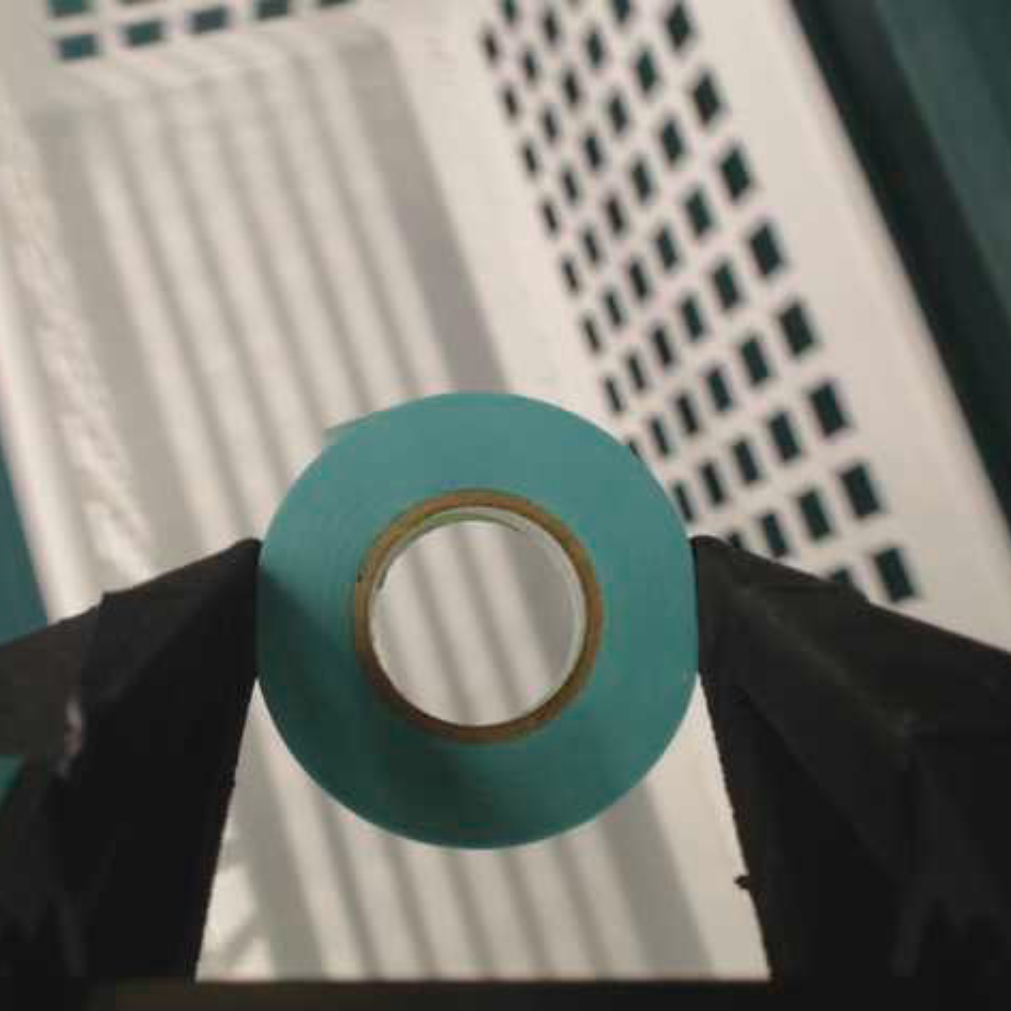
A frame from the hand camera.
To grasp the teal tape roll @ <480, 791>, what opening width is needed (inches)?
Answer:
1.8
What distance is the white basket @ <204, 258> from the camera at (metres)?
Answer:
0.336
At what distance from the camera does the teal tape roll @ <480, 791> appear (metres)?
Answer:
0.147
